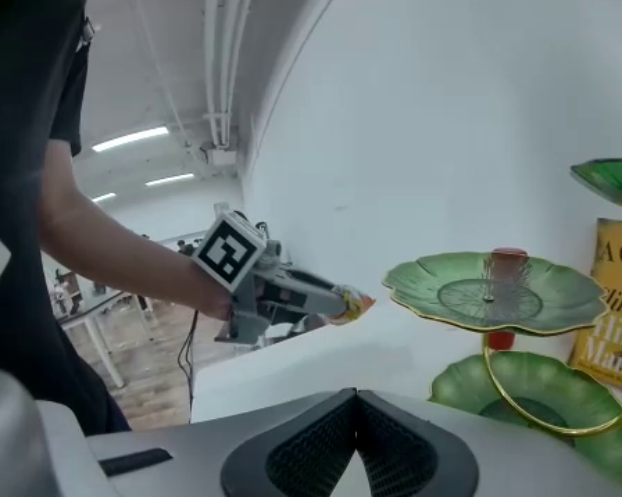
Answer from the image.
Determine whether pixel (438, 258) is positioned at a distance of less than 10 cm from the camera. Format: JSON -> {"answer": false}
Distance from camera: which is greater, the stand @ (496, 295) or pixel (195, 150)? Format: JSON -> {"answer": "pixel (195, 150)"}
Range to pixel (215, 114) (cm)? Format: JSON -> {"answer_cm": 276.2}
For the log: distance between the stand @ (496, 295) and pixel (472, 221) (cm)? Format: JSON -> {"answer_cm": 32.0}
Given pixel (472, 221) and pixel (177, 196), return the one closer to the camera. Format: JSON -> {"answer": "pixel (472, 221)"}
Distance of pixel (386, 103) from the lens (cm)? Format: JSON -> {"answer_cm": 60.0}
Distance of pixel (372, 154) from camera < 130 cm? Format: JSON -> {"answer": true}
